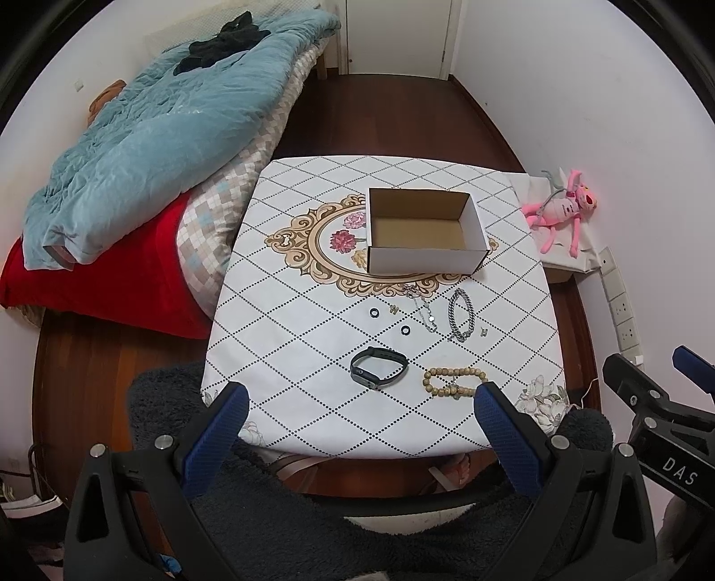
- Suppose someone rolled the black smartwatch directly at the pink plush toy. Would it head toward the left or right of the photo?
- right
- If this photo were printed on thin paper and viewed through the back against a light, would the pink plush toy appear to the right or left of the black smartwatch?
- left
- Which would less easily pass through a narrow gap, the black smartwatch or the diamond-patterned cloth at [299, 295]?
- the diamond-patterned cloth
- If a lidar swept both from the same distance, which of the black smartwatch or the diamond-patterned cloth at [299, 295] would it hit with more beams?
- the diamond-patterned cloth
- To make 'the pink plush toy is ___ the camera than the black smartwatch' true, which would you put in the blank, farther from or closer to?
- farther from
